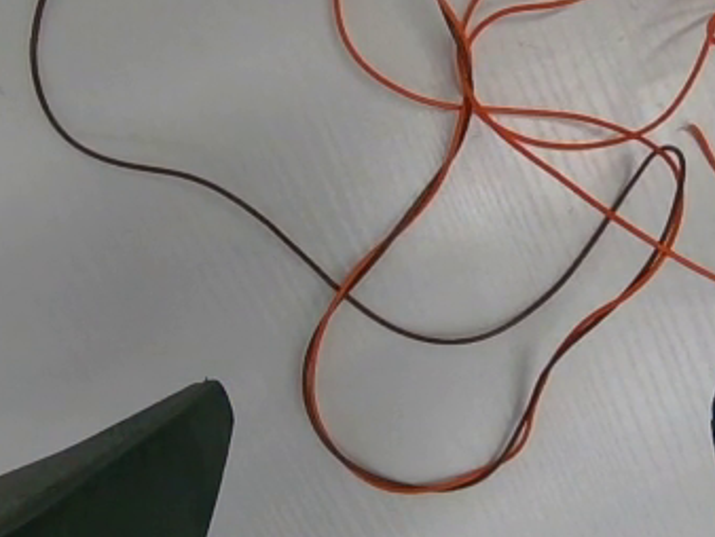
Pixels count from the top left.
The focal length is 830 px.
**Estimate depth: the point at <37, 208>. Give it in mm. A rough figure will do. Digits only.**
277

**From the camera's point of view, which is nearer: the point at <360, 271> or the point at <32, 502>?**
point at <32, 502>

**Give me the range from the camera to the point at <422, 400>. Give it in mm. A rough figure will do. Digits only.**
281

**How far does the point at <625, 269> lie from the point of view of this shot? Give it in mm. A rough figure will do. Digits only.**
277

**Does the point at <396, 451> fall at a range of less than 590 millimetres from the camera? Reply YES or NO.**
YES

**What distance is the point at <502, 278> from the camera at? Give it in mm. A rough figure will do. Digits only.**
277

